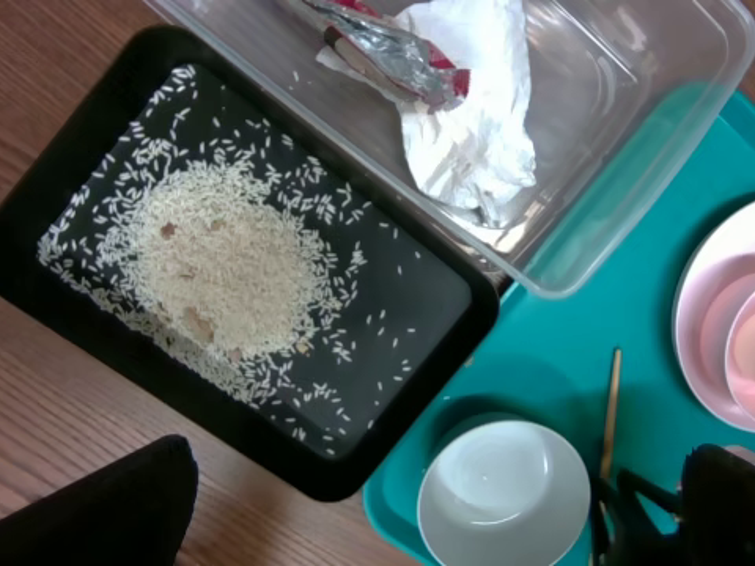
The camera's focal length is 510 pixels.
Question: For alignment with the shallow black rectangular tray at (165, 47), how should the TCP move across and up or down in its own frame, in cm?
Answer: 17.2 cm to the left, 6.6 cm up

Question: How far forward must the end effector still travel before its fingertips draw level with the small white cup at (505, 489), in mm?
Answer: about 210 mm

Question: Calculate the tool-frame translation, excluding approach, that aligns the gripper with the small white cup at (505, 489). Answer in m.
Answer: 0.049 m to the right, 0.239 m down

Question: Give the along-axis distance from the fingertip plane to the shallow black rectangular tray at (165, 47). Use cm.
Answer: about 27.7 cm

